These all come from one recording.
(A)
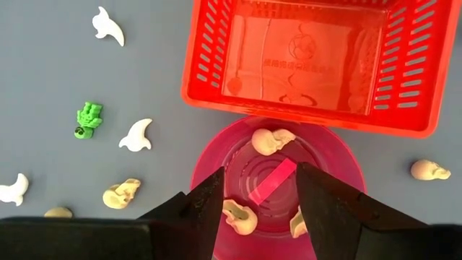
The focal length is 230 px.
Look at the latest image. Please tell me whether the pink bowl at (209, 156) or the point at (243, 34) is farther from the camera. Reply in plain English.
The point at (243, 34).
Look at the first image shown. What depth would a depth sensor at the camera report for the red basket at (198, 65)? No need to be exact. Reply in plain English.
About 16 centimetres from the camera.
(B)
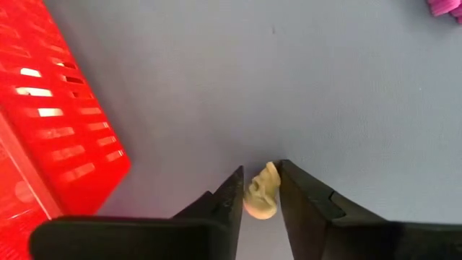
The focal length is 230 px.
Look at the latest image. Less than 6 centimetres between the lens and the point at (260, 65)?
No.
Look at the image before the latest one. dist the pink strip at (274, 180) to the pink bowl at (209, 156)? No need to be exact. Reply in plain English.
I get 6 centimetres.
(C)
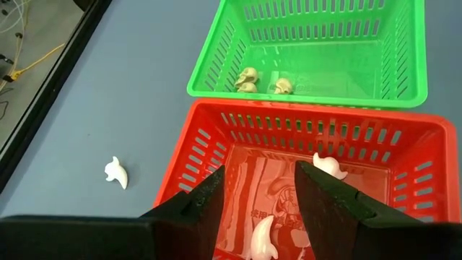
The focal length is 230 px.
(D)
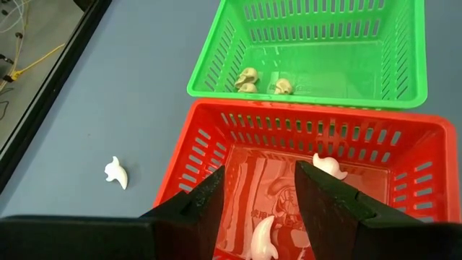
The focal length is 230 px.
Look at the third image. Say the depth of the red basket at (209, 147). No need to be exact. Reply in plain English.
19 centimetres.
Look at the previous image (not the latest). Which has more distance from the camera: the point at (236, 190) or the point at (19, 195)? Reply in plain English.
The point at (19, 195) is farther.
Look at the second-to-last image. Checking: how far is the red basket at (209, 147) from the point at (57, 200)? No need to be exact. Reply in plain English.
Somewhere around 20 centimetres.
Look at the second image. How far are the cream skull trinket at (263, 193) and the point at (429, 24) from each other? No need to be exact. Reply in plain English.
That's roughly 9 centimetres.
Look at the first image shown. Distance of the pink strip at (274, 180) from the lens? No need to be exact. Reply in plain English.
It's roughly 20 centimetres from the lens.
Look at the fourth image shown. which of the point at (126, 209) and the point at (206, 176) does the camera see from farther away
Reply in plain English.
The point at (126, 209), it's more distant.
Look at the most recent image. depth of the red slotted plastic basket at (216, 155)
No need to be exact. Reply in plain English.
Estimated at 19 centimetres.
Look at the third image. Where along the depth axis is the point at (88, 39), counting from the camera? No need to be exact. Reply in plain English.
Roughly 38 centimetres from the viewpoint.
